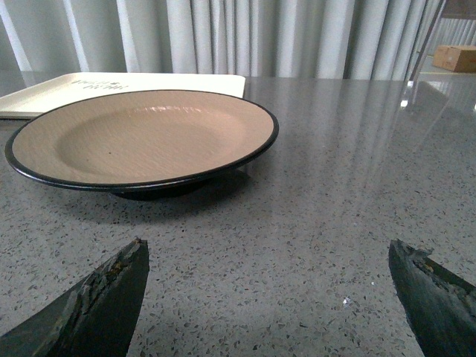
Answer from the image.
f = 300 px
Along where the gripper points, the separation between its tips and the plate located at (147, 139) is 21.5 cm.
The TCP must translate sideways to align with the plate located at (147, 139), by 10.4 cm left.
